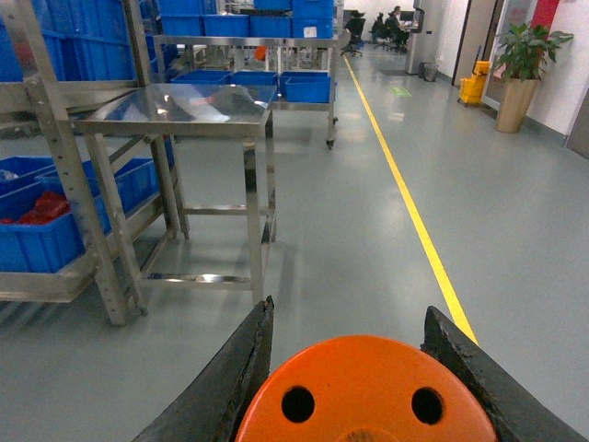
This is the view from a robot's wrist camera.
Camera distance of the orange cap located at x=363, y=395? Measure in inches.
2.5 in
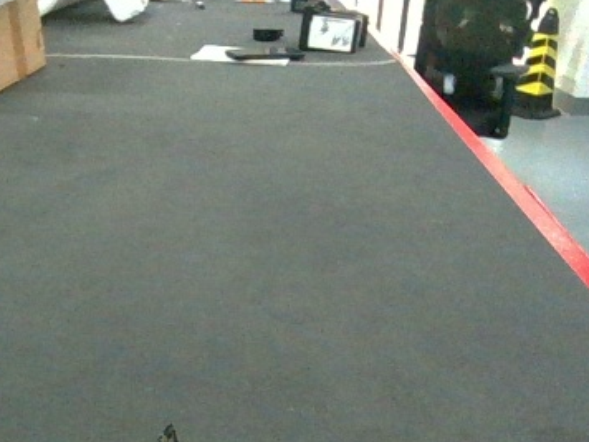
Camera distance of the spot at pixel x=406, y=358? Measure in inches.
20.1 in
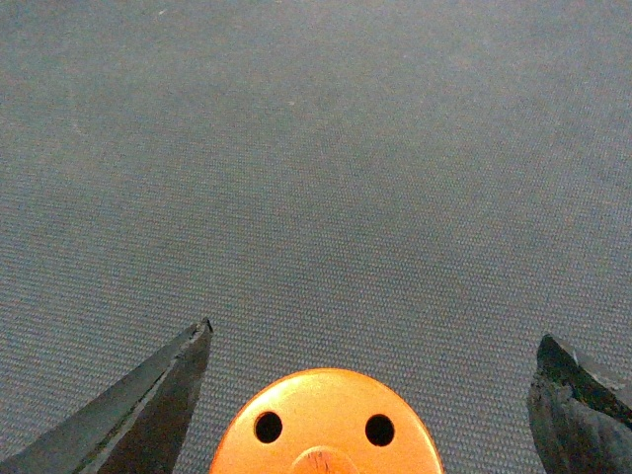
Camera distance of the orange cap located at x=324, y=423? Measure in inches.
3.1 in
